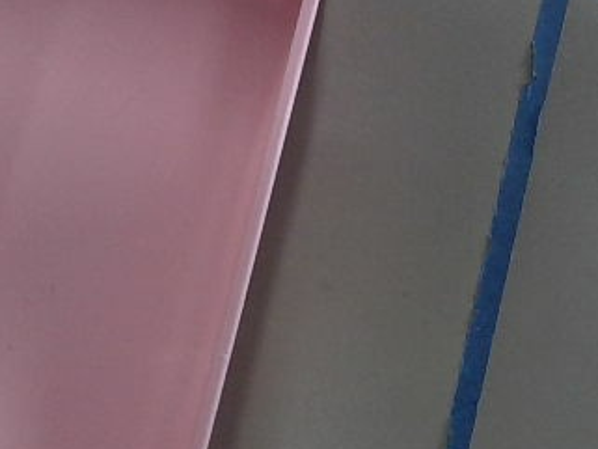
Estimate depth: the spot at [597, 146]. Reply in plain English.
The spot at [597, 146] appears at a camera distance of 0.331 m.
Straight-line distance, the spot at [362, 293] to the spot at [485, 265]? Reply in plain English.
The 3D distance between the spot at [362, 293] and the spot at [485, 265] comes to 0.049 m.
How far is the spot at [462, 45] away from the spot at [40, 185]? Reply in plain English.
The straight-line distance between the spot at [462, 45] and the spot at [40, 185] is 0.174 m.
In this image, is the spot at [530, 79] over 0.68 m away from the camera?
no
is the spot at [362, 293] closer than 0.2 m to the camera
no
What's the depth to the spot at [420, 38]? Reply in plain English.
The spot at [420, 38] sits 0.332 m from the camera.
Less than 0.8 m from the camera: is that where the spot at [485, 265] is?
yes
